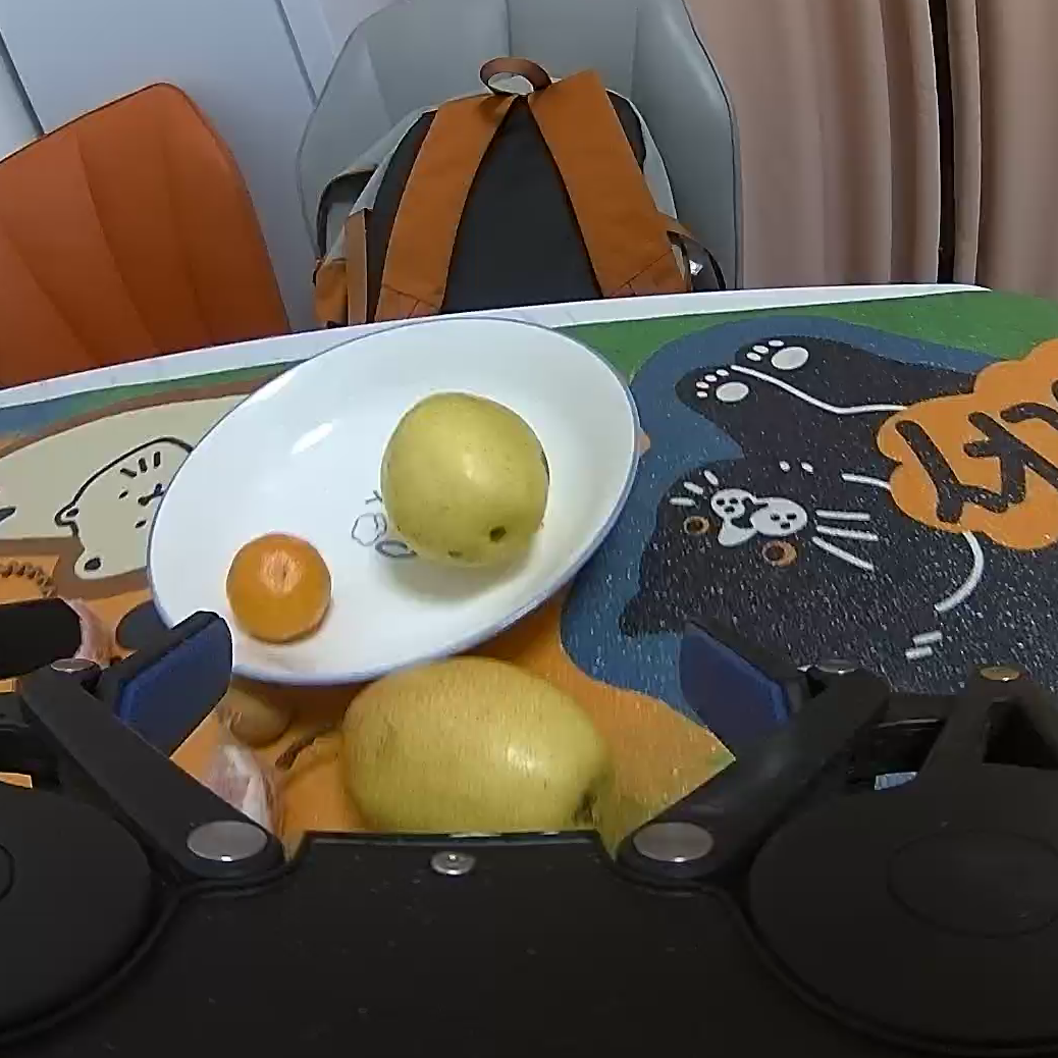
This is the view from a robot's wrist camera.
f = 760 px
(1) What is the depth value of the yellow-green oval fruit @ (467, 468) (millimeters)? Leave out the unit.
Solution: 261
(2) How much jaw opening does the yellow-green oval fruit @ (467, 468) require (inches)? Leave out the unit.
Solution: 2.4
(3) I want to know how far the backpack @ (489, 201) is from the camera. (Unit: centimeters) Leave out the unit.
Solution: 66.8
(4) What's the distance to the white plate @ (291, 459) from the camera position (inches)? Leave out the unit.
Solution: 14.5
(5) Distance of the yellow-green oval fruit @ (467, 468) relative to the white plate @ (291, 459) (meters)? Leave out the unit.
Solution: 0.137
